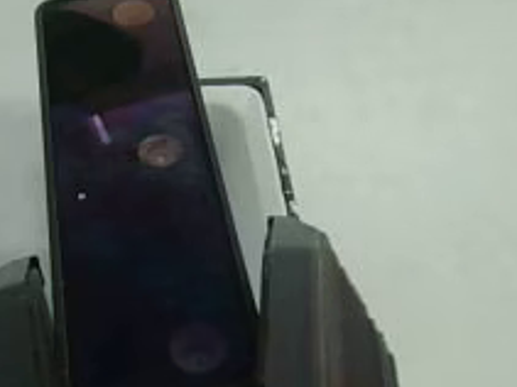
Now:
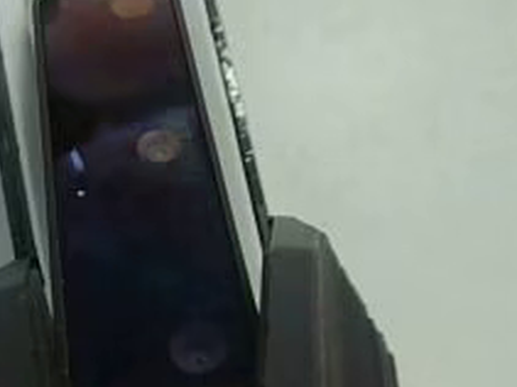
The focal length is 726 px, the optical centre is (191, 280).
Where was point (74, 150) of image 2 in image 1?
moved
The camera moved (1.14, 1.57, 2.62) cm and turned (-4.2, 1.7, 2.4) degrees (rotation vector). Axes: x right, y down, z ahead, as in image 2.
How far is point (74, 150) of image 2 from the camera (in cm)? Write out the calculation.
In image 1: it moved, so can't triangulate
Estimated depth ≈ 12.2 cm
